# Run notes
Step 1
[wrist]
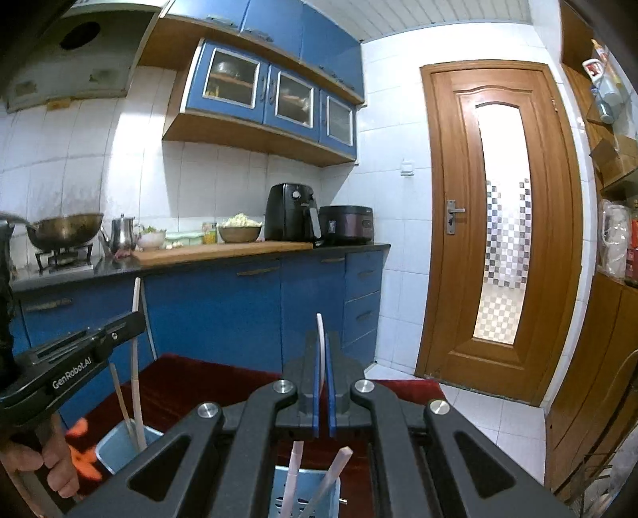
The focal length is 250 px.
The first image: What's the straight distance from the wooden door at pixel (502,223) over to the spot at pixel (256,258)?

approximately 114.4 cm

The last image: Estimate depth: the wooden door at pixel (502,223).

approximately 94.8 cm

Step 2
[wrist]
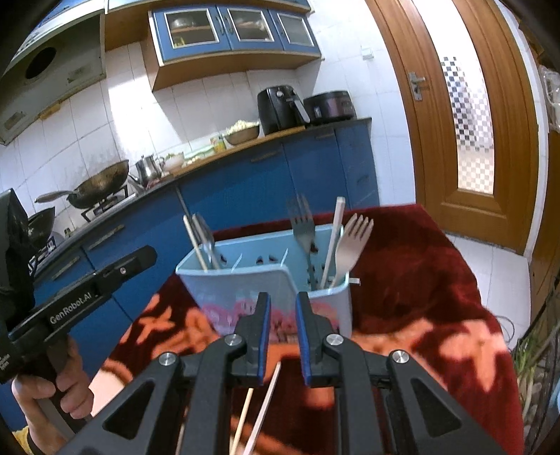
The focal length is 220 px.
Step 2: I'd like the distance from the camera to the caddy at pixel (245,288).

approximately 20.0 cm

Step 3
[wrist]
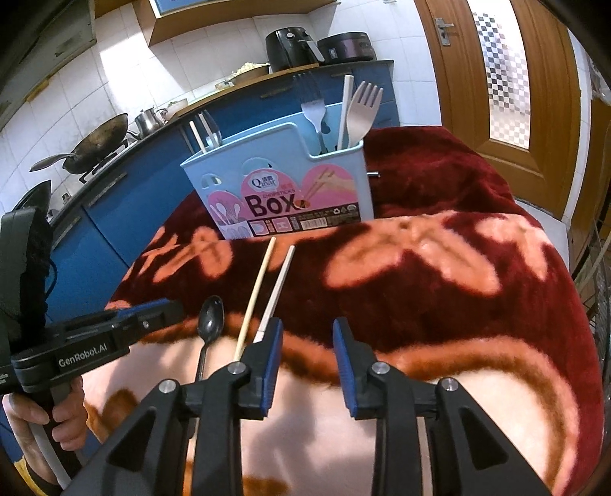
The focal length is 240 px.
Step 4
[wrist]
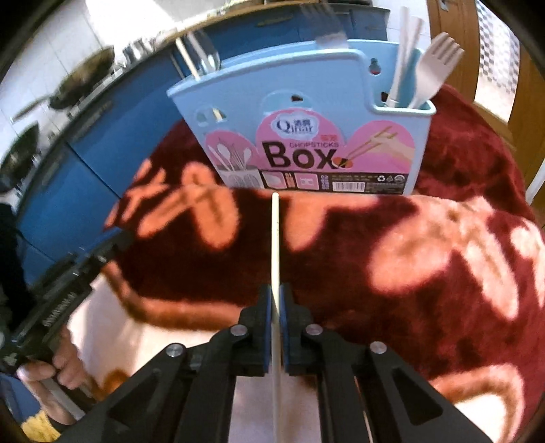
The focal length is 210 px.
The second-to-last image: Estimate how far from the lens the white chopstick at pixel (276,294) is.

approximately 18.1 cm

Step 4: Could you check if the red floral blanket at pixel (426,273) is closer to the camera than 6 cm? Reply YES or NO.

NO

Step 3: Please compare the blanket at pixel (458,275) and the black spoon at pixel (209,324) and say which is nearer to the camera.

the blanket

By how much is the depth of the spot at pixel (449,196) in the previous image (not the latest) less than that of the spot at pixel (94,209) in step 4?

26.1 cm

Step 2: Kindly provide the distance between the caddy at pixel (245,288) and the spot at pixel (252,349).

approximately 13.0 cm

